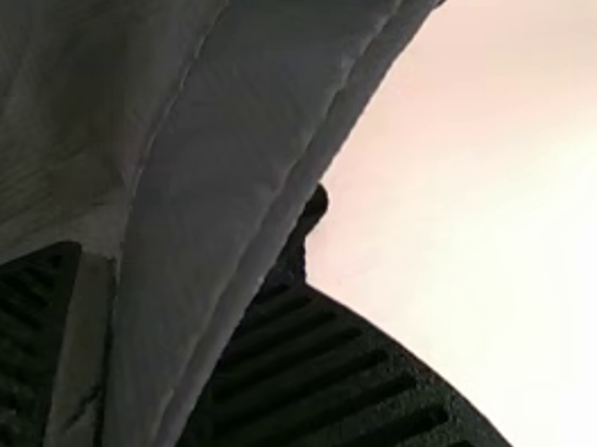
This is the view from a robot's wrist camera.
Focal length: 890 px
What's the range from the camera to the spot at pixel 401,165 in cm? about 39.0 cm
Identify whichever of the spot at pixel 582,240 and the spot at pixel 351,303 lies farther from the camera. the spot at pixel 582,240
i need the depth for the spot at pixel 584,436
I need it in cm. about 41.4 cm
Could you estimate how far the spot at pixel 500,102 is from the camera in cm? about 42.4 cm
Depth reading at the spot at pixel 582,407 in cm? about 41.6 cm
dist the spot at pixel 401,165 to the spot at pixel 500,102 in cm? about 6.8 cm
